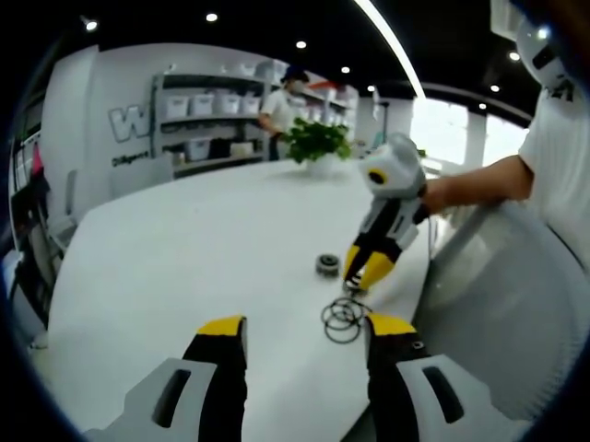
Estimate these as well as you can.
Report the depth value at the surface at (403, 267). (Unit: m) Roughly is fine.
0.32
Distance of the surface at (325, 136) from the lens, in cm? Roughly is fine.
83
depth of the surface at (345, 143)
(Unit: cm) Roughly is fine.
88
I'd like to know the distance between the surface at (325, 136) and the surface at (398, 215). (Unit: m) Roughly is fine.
0.73
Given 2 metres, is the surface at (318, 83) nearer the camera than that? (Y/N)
N
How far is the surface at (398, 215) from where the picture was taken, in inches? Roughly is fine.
9
